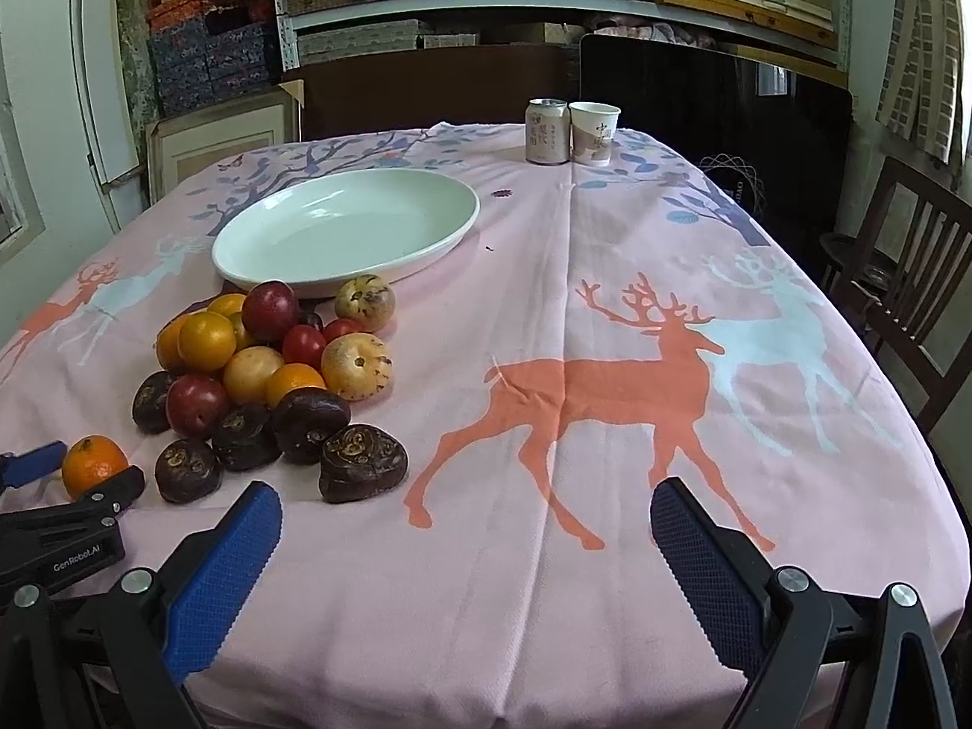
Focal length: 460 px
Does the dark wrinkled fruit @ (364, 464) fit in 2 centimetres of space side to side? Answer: No
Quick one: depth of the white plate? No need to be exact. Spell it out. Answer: Forty-four centimetres
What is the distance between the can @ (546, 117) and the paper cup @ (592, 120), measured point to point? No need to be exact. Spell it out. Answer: Six centimetres
